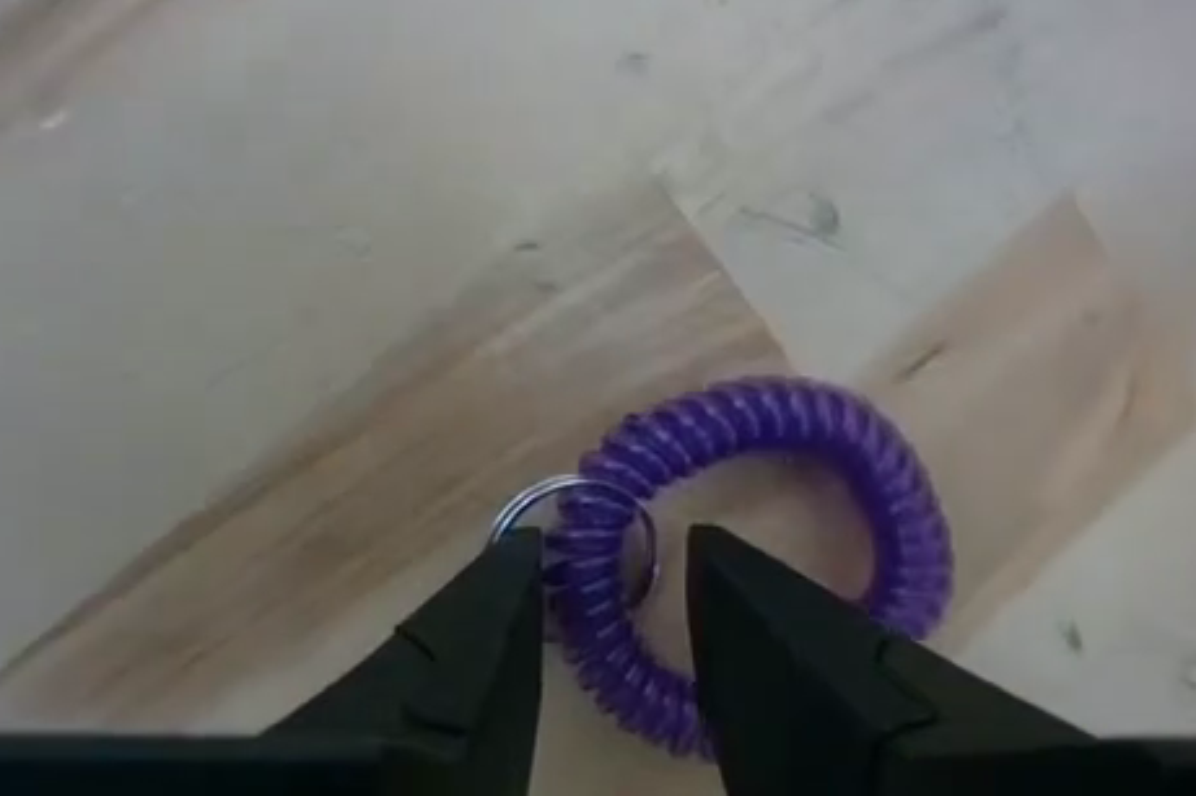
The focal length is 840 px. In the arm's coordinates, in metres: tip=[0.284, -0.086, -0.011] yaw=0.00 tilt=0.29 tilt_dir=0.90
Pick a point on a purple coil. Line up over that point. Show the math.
Purple coil: at (787, 416)
Going straight down, the gripper lands at: (621, 556)
Error right in the picture ≈ 0.021 m
Error up in the picture ≈ 0.018 m
Picture right, in the arm's axes = (cos(yaw), sin(yaw)) = (cos(0.00), sin(0.00)) = (1.000, 0.000)
Picture up, in the arm's axes = (-sin(yaw), cos(yaw)) = (0.000, 1.000)
Move = error right · picture right + error up · picture up = 0.021 · (1.000, 0.000) + 0.018 · (0.000, 1.000) = (0.021, 0.018) m
Goal = tip + move = (0.284, -0.086) + (0.021, 0.018) = (0.305, -0.068) m
Distance to move = √(0.021² + 0.018²) = 0.028 m
Lined up before moving (within 0.02 m)? 0.028 ≥ 0.02, so no
